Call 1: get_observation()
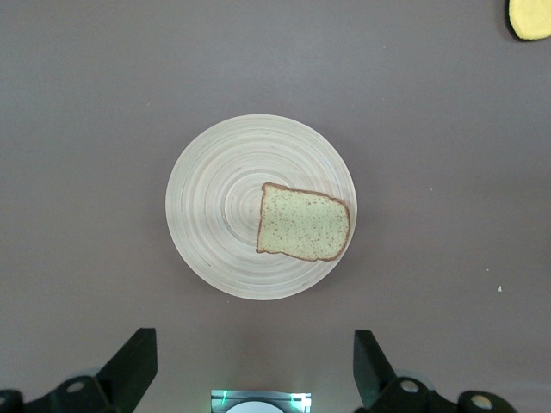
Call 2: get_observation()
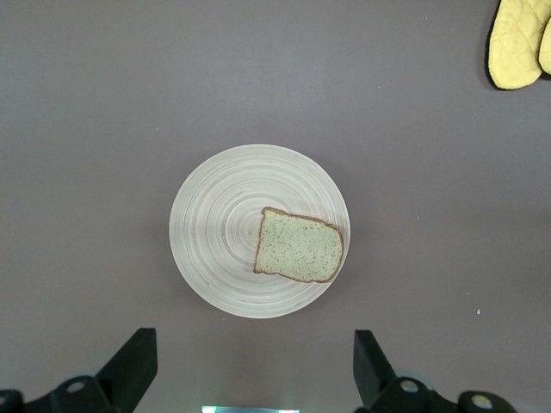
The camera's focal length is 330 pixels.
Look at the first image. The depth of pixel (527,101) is 0.509 meters.
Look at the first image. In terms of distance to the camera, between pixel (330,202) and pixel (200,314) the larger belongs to pixel (200,314).
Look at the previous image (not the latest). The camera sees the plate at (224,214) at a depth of 0.546 meters.
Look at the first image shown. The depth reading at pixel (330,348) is 0.616 meters.
